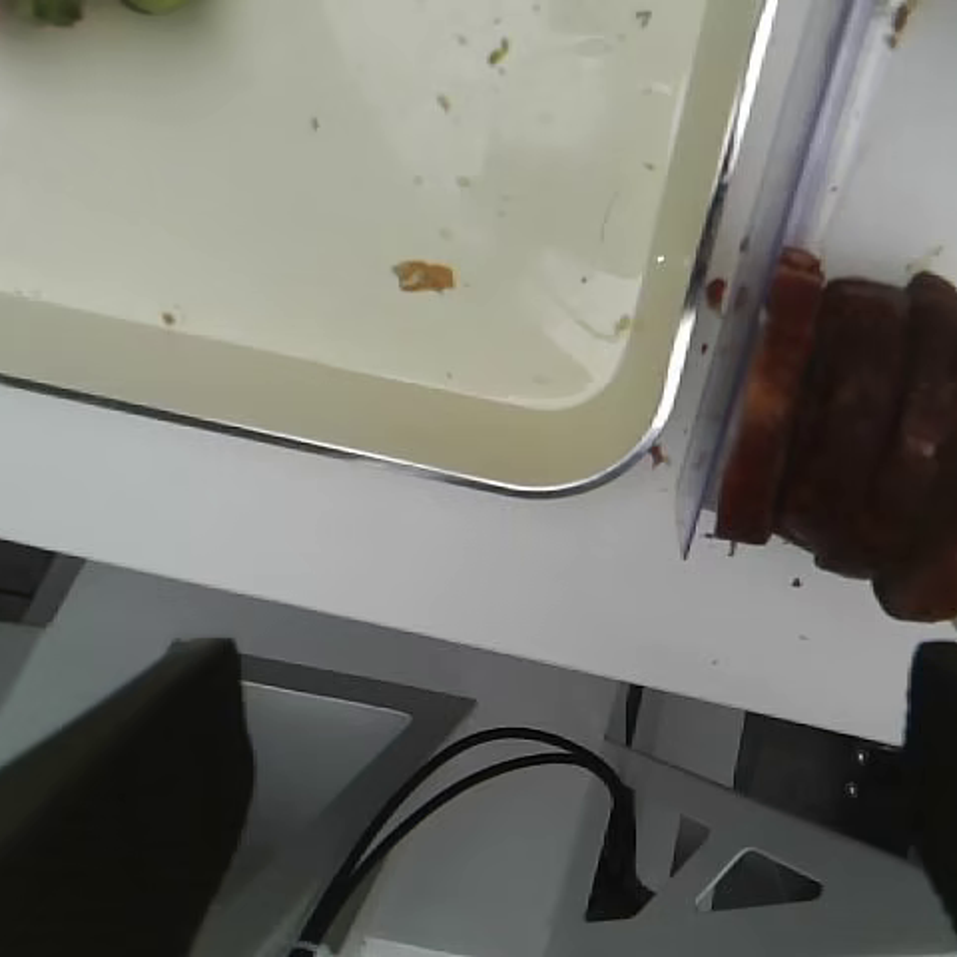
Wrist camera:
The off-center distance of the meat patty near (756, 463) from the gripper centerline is 1.2 inches to the right.
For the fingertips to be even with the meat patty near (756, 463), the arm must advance 1.9 inches.
